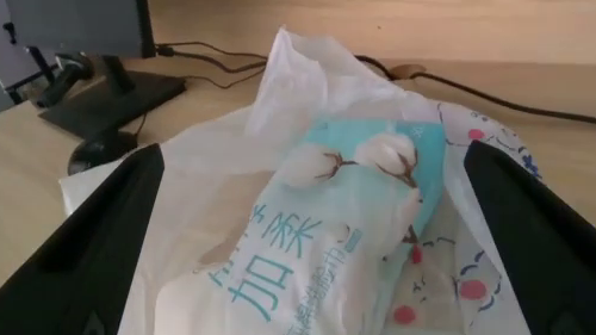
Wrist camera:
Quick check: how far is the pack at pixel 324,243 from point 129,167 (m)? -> 0.107 meters
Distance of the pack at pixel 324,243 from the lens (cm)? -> 18.4 centimeters
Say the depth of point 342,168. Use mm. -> 232 millimeters
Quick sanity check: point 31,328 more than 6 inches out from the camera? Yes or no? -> No
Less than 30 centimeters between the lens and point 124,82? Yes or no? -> No
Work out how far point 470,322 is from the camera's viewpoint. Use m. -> 0.194 meters
